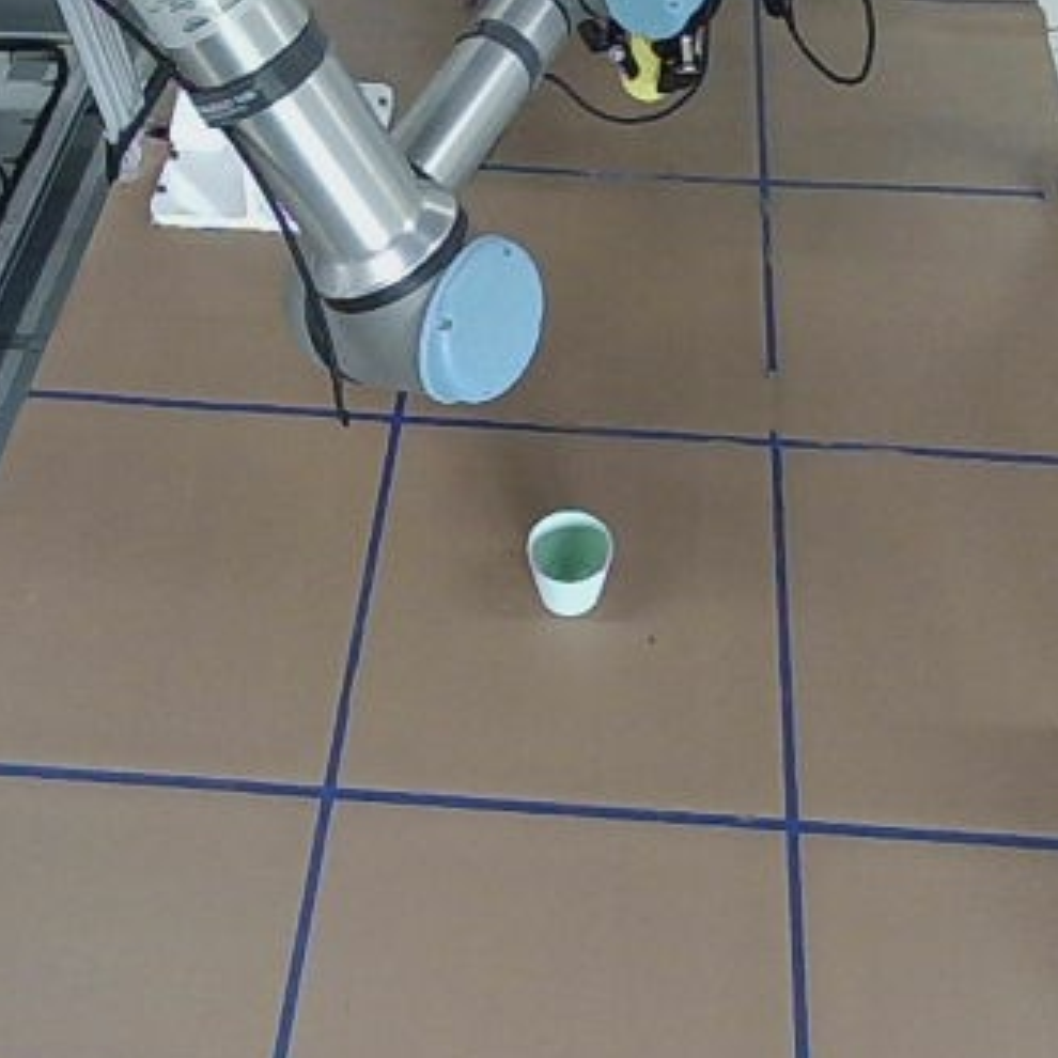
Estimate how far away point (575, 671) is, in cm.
108.7
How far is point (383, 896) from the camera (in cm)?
97.5
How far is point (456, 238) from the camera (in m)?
0.79
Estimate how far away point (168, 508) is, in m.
1.19
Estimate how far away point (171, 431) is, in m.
1.24
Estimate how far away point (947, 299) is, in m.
1.35
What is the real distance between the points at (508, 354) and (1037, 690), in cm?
60.2
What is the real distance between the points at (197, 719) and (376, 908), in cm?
23.8
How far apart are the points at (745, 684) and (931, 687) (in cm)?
17.0
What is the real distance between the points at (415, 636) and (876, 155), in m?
0.86
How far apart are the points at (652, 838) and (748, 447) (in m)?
0.42
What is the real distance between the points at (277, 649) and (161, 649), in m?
0.11
